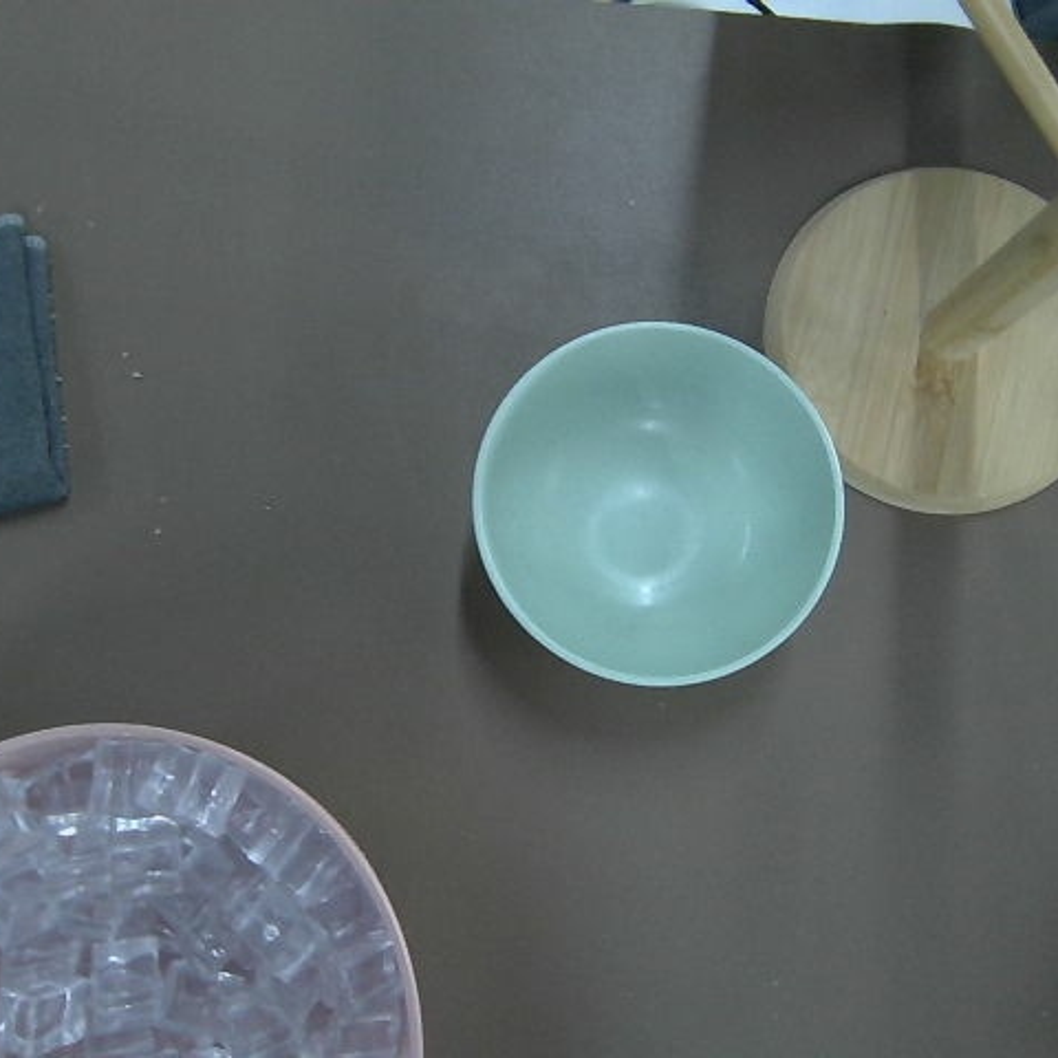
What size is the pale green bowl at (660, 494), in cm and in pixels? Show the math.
Physical size ≈ 13.4 cm
Opposite edges: (474, 503), (843, 503)
Apparent size = 843 − 474 = 369 px
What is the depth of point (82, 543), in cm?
42.3
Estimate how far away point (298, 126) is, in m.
0.450
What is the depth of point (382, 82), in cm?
45.4
